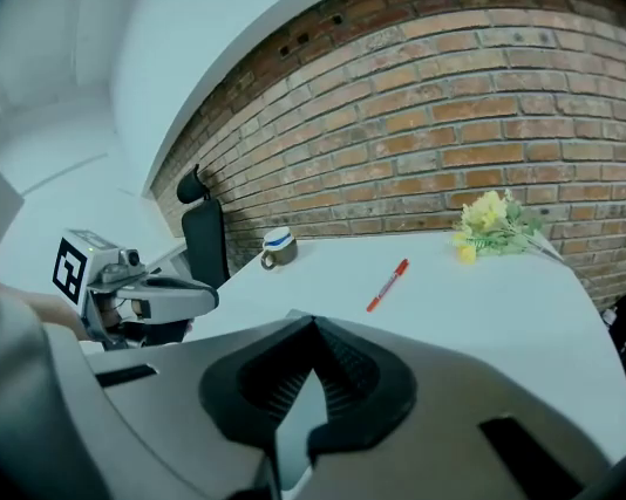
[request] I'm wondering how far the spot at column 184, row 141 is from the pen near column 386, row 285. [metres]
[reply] 1.32 m.
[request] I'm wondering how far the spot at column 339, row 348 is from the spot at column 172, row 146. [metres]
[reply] 1.55 m.
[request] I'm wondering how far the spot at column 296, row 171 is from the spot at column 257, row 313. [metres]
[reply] 0.49 m.
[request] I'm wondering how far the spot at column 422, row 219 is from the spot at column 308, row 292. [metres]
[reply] 0.40 m.
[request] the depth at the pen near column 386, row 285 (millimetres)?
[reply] 308 mm.
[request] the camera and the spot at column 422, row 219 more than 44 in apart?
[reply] No.
